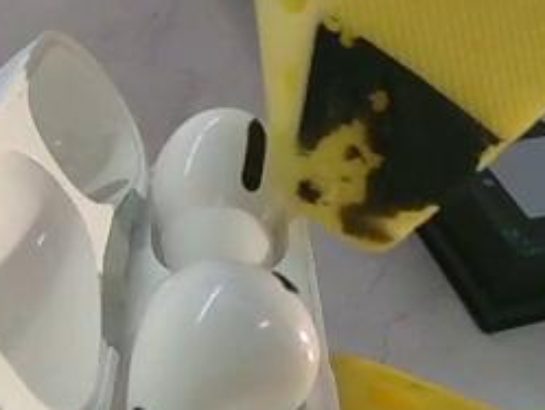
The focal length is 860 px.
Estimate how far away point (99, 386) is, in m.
0.067
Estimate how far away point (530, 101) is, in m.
0.099
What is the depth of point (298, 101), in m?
0.095
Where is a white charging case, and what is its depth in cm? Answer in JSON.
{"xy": [12, 279], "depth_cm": 6.9}
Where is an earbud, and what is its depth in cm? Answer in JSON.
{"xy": [226, 351], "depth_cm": 6.2}
